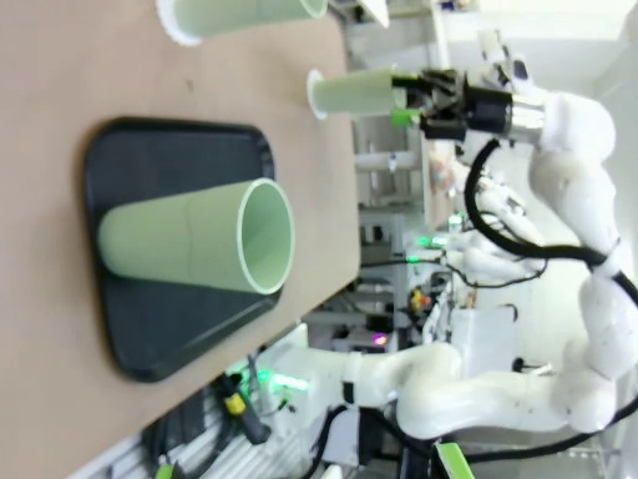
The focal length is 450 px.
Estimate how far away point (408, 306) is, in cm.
226.8
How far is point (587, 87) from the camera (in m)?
3.704
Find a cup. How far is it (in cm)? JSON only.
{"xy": [226, 236], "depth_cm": 30.6}
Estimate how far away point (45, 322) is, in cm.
34.1
